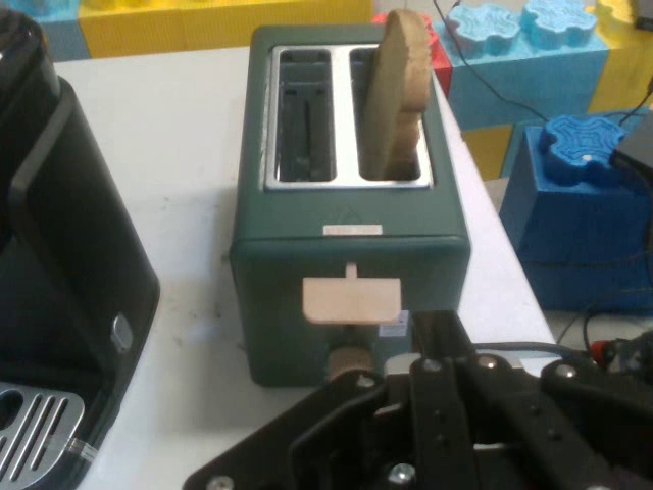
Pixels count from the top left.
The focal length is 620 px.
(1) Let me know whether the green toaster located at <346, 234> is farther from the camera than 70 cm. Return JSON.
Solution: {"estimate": false}
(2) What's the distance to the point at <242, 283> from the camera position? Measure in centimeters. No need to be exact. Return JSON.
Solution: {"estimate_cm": 34}
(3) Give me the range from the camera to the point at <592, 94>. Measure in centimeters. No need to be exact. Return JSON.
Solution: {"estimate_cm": 122}
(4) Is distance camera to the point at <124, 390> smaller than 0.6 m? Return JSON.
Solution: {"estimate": true}
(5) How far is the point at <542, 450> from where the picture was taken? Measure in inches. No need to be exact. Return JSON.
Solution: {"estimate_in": 4}
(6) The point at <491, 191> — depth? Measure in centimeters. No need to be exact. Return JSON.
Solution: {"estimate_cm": 134}
